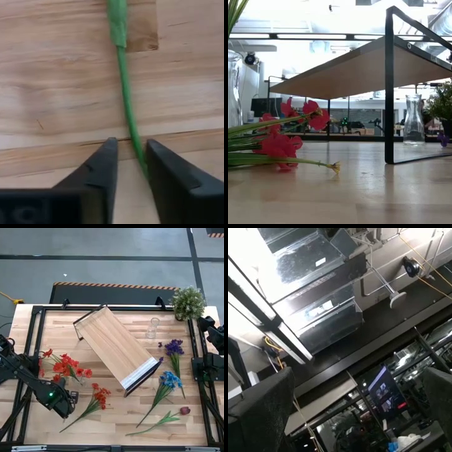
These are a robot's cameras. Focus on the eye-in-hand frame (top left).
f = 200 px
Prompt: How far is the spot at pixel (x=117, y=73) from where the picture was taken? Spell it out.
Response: ten centimetres

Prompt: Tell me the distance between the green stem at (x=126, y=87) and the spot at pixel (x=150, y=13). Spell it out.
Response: four centimetres

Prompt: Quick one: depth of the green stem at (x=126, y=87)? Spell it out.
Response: ten centimetres

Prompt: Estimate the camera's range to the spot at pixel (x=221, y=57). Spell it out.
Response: ten centimetres

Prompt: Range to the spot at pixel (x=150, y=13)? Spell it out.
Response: nine centimetres

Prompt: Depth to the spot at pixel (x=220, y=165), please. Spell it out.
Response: ten centimetres

